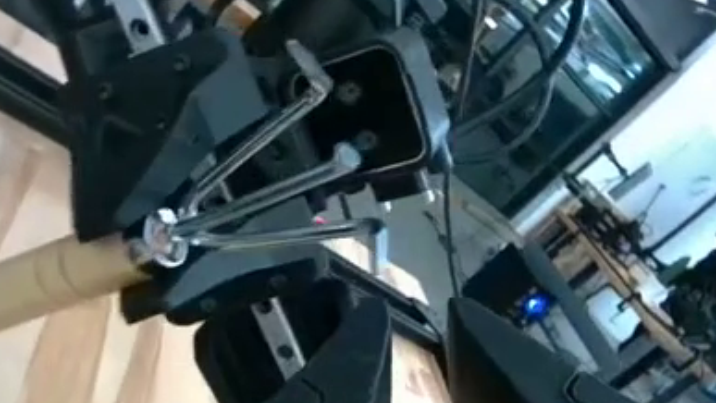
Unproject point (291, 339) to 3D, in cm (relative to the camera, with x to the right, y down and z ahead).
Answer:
(-2.3, 4.9, 21.2)

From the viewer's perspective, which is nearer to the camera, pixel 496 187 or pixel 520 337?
pixel 520 337

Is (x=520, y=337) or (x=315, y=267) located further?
(x=315, y=267)

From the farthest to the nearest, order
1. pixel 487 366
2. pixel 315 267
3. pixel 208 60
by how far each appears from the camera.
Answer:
1. pixel 315 267
2. pixel 208 60
3. pixel 487 366

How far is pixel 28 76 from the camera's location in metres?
0.575

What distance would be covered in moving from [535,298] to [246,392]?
3684 millimetres

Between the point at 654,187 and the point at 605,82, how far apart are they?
90.9 cm

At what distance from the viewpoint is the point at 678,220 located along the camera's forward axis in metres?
4.232

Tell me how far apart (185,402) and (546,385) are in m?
0.419

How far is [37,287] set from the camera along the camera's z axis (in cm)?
17.0

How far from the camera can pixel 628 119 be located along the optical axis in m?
4.619

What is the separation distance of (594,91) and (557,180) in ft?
2.440

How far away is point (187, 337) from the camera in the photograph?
0.495 metres

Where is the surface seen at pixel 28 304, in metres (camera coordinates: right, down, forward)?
(-0.094, 0.029, 0.172)

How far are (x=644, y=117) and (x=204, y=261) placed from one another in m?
4.975

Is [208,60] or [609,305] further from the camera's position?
[609,305]

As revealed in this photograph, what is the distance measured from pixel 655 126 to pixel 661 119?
2.59 inches

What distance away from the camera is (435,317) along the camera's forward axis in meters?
0.869

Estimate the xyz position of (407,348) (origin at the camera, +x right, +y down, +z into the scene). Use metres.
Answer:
(0.065, 0.191, 0.773)

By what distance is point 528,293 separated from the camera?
144.08 inches

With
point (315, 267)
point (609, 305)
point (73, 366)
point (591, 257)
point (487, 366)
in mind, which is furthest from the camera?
point (591, 257)

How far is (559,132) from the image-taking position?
4872 millimetres

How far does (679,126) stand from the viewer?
4.415m
